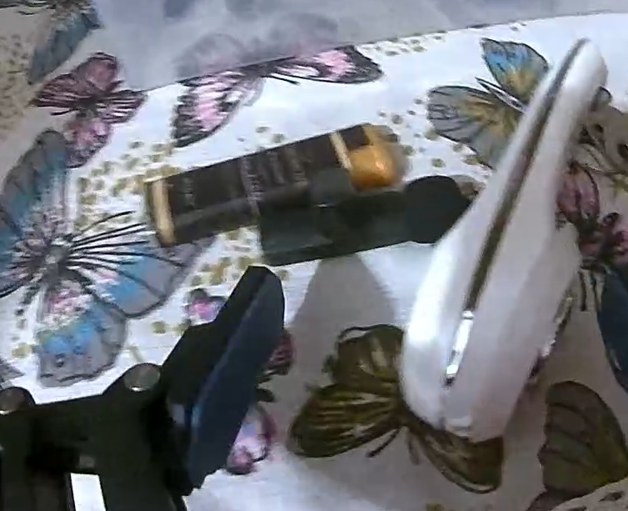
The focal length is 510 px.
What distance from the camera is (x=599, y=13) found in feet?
0.641

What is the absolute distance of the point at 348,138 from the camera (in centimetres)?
15.9

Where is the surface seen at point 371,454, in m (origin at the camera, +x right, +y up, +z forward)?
(0.012, -0.051, 0.124)

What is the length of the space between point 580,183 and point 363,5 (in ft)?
0.335

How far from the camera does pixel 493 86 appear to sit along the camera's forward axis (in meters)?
0.177

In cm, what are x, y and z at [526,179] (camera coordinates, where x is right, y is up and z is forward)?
(5.4, 1.9, 12.2)

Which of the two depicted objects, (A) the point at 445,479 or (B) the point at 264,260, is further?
(B) the point at 264,260

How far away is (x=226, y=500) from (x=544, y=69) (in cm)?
18.9

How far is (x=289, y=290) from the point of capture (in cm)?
14.7

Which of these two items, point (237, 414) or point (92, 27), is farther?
point (92, 27)

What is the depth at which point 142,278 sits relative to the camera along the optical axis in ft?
0.496

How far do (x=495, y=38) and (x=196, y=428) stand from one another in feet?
0.607

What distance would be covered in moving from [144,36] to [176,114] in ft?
0.101

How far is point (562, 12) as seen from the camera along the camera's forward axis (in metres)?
0.192

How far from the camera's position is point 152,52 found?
0.561ft

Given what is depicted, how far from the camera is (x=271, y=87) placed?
0.181 m

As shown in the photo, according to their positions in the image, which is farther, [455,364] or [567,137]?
[567,137]
